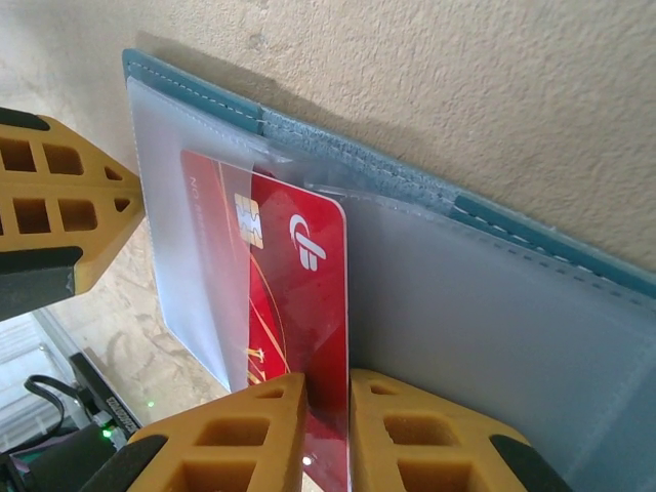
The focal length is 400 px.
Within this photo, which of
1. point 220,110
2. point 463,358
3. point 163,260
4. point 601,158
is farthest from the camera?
point 163,260

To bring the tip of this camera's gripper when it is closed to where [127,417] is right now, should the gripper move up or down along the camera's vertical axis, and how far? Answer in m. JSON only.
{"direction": "down", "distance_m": 0.107}

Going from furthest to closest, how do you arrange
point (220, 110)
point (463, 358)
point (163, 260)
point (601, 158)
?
1. point (163, 260)
2. point (220, 110)
3. point (463, 358)
4. point (601, 158)

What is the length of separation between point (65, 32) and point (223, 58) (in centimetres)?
9.5

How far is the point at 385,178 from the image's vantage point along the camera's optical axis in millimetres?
72

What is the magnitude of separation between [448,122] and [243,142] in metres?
0.044

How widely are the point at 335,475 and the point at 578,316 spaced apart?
2.78 inches

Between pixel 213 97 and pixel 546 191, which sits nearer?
pixel 546 191

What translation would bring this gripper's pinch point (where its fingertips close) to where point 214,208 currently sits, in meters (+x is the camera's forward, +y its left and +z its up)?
(0.008, 0.029, 0.043)

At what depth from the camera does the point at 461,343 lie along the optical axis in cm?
7.2

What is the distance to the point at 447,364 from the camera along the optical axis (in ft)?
0.248

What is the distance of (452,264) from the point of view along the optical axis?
68 millimetres

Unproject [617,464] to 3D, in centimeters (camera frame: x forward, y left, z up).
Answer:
(6.1, -4.5, -3.4)

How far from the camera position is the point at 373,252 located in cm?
7.8

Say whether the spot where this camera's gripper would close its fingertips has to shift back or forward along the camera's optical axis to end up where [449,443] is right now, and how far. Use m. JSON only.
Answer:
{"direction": "back", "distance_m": 0.026}

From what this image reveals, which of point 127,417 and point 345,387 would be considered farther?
point 127,417

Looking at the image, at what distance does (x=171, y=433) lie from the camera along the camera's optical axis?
65 millimetres

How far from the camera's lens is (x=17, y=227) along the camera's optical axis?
106 millimetres

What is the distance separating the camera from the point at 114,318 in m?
0.245

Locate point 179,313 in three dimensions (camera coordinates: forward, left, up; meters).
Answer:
(0.143, 0.052, -0.025)

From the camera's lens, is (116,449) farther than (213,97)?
Yes

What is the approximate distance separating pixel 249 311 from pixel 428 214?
2.22 inches

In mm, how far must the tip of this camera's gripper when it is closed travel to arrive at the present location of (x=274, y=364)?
17

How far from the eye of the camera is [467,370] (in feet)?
0.239

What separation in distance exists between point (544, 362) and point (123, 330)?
238mm

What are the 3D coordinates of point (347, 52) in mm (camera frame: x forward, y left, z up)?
(70, -4, 33)

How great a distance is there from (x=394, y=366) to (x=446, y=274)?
2.7cm
